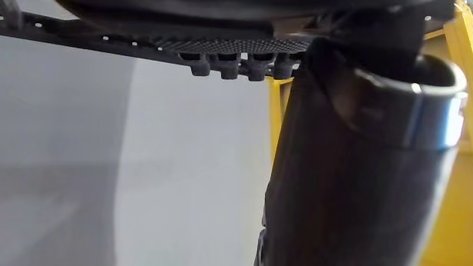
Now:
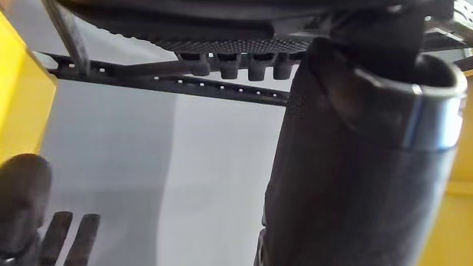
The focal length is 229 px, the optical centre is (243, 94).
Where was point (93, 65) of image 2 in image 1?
[26, 19]
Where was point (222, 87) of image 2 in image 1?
hidden
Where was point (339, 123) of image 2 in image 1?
on the gripper
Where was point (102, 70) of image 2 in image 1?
[38, 25]
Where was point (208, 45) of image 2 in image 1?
on the gripper
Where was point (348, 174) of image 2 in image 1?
on the gripper
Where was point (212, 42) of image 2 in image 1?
on the gripper
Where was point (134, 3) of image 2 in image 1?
on the gripper
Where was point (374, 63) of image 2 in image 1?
on the gripper
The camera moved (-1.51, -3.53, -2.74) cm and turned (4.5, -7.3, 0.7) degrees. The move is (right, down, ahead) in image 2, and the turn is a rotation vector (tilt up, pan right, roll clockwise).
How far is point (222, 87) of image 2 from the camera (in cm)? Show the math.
Match in image 1: hidden, so can't triangulate
Depth by eye ~ 67.6 cm
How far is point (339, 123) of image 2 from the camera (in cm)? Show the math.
Match in image 1: it moves with the camera, so can't triangulate
Depth by eye ~ 5.2 cm
